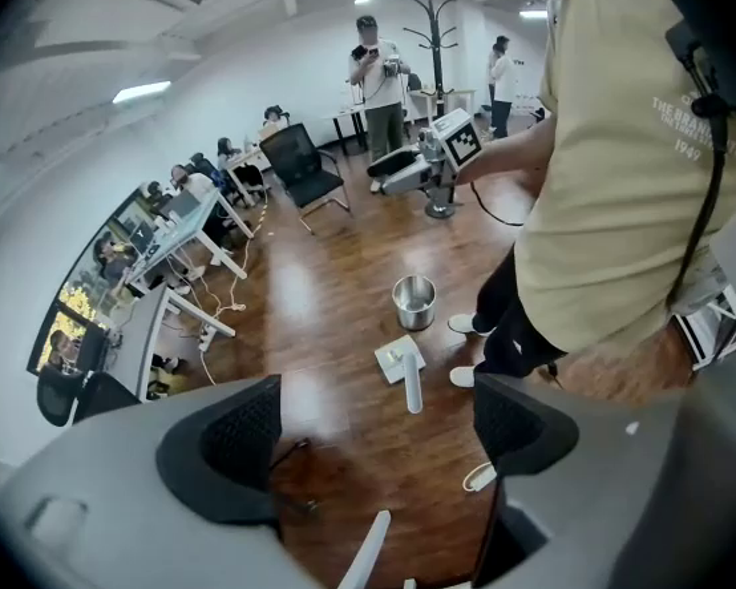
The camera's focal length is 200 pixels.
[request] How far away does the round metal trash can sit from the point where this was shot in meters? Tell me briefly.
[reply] 1.32 m from the camera.
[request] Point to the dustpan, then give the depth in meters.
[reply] (x=396, y=358), 1.17 m
